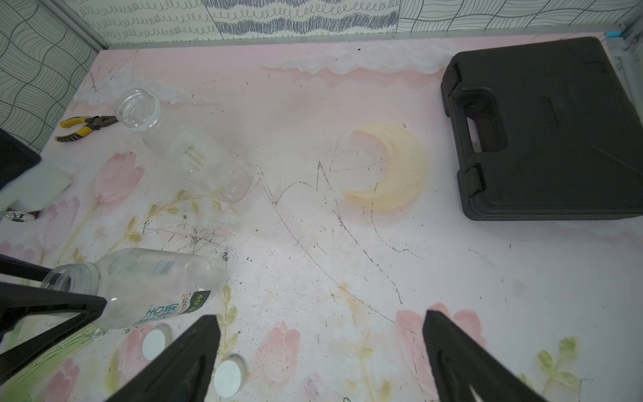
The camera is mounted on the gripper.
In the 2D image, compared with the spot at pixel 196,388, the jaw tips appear higher.
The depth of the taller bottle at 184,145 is 26.1 cm.
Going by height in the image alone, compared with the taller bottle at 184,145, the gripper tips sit lower.
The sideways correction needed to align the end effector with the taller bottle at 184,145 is 15.7 cm left.
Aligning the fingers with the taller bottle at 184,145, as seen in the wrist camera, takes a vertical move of 2.1 cm up.
